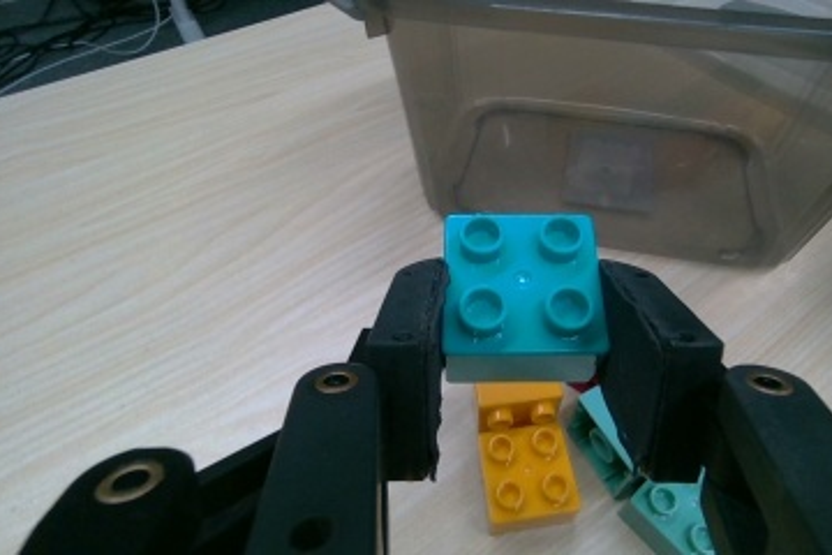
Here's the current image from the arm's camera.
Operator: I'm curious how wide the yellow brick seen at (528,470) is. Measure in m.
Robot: About 0.031 meters.
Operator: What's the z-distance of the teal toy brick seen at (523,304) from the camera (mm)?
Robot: About 102 millimeters.
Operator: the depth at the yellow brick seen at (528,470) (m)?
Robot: About 0.177 meters.
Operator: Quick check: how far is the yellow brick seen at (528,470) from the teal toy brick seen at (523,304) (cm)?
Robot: About 9.9 centimeters.
